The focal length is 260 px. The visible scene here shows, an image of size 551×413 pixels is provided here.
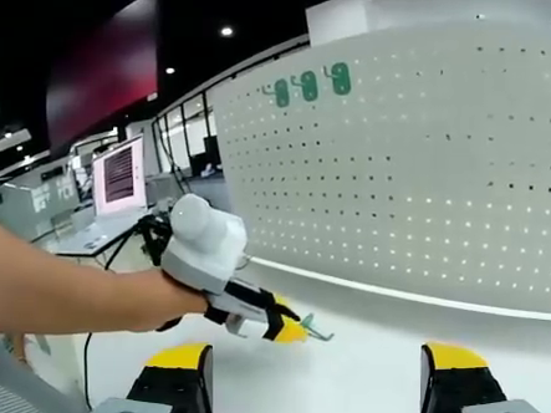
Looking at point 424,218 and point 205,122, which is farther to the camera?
point 205,122

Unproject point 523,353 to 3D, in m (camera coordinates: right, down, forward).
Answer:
(0.274, 0.166, 0.159)

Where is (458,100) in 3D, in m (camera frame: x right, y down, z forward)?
(0.193, -0.123, 0.219)

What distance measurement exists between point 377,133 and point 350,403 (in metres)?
0.31

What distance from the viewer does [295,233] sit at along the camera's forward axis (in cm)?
45.2

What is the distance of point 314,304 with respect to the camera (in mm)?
380

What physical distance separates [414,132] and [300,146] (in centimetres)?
17.3

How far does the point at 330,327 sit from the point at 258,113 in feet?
1.16

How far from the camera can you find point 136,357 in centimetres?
31.0

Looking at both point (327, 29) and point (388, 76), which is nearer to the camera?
point (388, 76)

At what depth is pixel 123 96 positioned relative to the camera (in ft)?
1.94

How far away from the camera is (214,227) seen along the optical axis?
21.3 centimetres

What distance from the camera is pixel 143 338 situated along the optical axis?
35.3cm

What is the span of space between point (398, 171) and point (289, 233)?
0.23m

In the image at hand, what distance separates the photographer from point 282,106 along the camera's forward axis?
388 mm

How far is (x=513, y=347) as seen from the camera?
0.18 m

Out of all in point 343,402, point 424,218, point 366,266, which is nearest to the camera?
point 343,402

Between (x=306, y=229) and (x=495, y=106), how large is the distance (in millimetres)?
334

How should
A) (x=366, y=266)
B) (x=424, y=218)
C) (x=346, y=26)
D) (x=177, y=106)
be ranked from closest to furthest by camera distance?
(x=424, y=218)
(x=366, y=266)
(x=346, y=26)
(x=177, y=106)

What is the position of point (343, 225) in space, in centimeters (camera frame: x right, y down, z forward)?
(10.1, 2.8, 37.8)

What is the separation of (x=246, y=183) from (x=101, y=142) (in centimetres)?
593.9

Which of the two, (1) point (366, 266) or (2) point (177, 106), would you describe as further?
(2) point (177, 106)

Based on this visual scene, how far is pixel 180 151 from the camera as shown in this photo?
559.8cm
